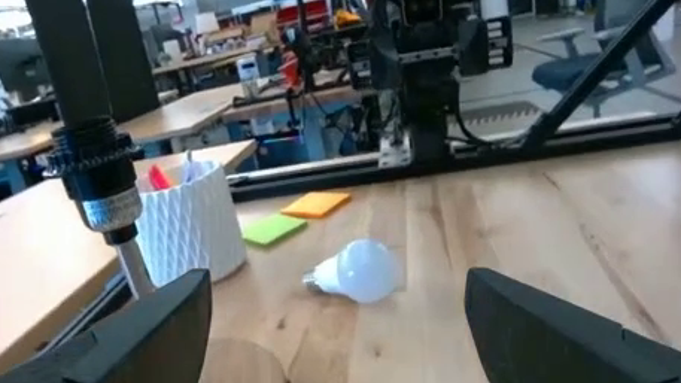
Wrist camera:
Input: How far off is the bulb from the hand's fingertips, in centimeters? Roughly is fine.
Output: 34 cm
